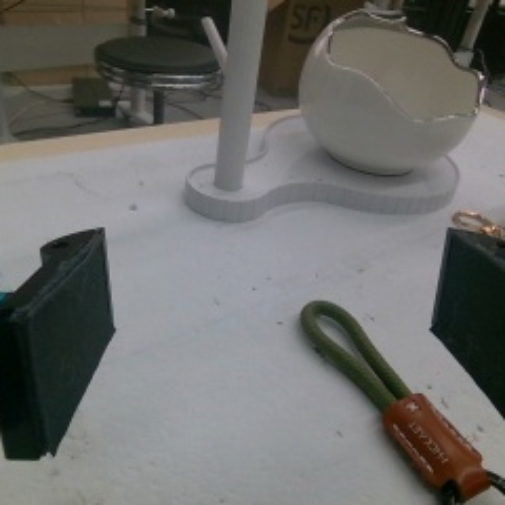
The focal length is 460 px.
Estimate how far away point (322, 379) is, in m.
0.20
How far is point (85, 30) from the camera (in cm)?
168.1
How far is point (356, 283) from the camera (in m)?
0.27
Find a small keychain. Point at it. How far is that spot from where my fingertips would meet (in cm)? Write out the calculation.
Where the fingertips would meet: at (272, 282), depth ≈ 11.4 cm
Small keychain: at (445, 457), depth ≈ 16.5 cm
Forward = object depth - fingertip depth = 16.5 - 11.4 = 5.1 cm
Right of the fingertips ≈ 6.7 cm
Down from the fingertips ≈ 6.7 cm
Total distance = √(forward² + right² + down²) = √(5.1² + 6.7² + 6.7²) = 10.8 cm
